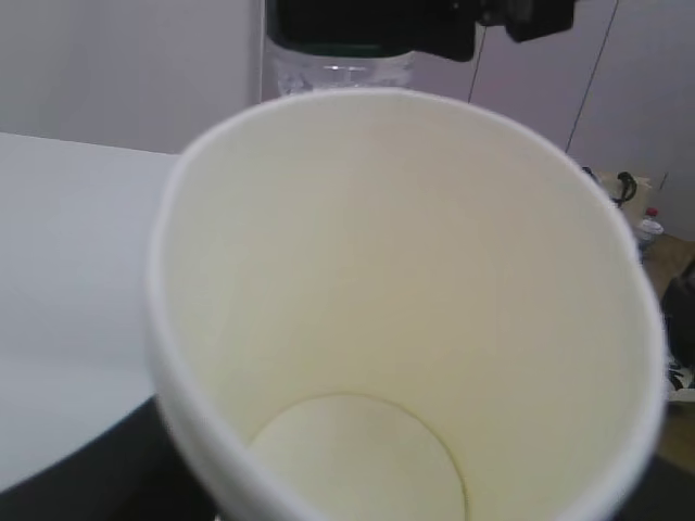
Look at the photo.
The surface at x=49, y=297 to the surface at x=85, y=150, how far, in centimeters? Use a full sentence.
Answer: Between the surface at x=49, y=297 and the surface at x=85, y=150, the distance is 22.4 cm.
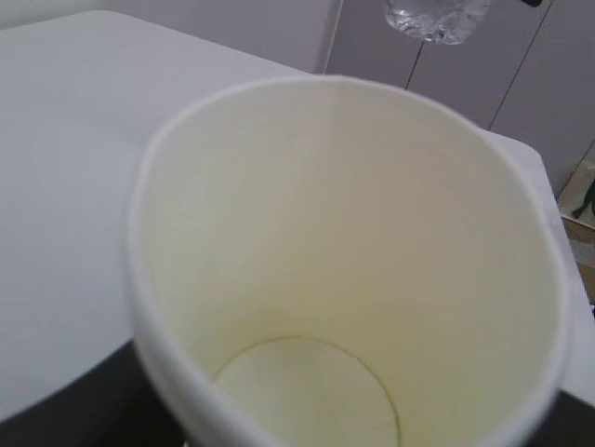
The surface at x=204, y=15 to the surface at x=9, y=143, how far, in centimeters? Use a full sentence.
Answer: Between the surface at x=204, y=15 and the surface at x=9, y=143, the distance is 64.2 cm.
